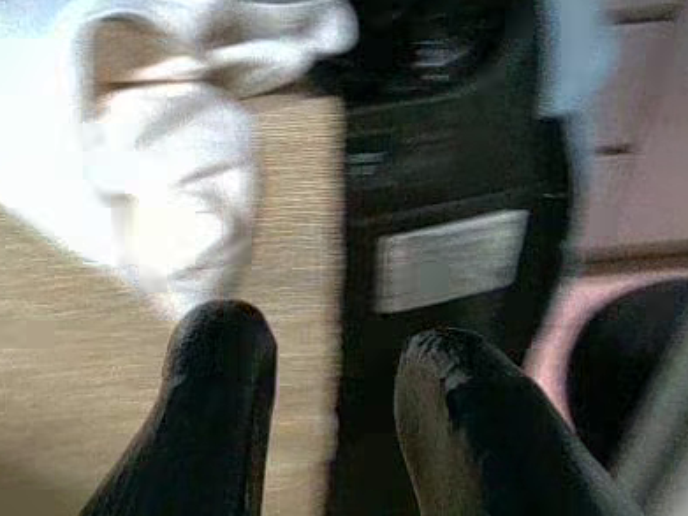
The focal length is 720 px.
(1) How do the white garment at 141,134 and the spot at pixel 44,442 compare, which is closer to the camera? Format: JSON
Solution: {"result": "white garment at 141,134"}
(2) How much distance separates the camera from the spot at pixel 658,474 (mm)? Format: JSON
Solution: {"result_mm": 420}
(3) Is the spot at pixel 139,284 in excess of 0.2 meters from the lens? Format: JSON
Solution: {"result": true}
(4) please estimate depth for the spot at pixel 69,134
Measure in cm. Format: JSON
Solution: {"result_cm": 26.7}
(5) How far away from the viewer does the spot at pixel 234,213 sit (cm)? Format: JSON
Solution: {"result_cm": 30.1}
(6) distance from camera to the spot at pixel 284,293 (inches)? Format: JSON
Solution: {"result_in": 13.1}
